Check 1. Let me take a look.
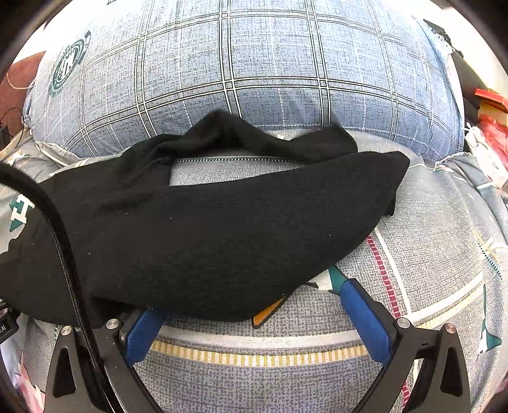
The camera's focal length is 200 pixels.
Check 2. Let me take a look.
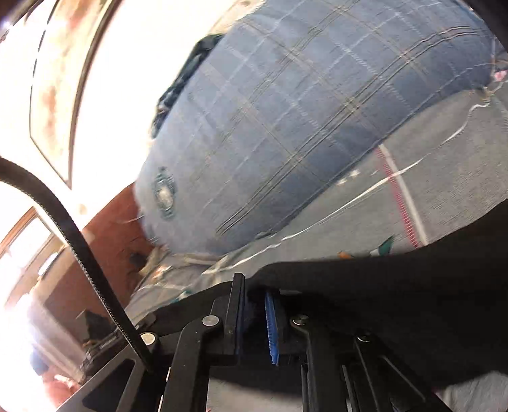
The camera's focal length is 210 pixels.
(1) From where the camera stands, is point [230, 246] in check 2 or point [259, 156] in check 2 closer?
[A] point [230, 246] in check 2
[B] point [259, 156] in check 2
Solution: [B] point [259, 156] in check 2
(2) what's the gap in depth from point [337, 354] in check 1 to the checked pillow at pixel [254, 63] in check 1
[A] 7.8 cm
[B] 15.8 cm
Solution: [B] 15.8 cm
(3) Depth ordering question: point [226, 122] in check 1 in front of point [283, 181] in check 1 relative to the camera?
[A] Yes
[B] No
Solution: [B] No
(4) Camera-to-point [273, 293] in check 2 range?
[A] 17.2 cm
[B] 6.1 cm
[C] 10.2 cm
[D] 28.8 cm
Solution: [C] 10.2 cm
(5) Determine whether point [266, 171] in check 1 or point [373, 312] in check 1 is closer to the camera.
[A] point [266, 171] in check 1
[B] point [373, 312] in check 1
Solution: [B] point [373, 312] in check 1
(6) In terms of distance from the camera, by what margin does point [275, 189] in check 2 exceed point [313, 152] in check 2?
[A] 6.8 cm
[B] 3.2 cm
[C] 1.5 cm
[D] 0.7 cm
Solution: [A] 6.8 cm
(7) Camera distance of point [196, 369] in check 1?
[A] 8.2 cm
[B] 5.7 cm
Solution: [A] 8.2 cm
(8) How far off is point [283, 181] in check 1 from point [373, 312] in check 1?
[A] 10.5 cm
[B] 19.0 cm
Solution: [A] 10.5 cm
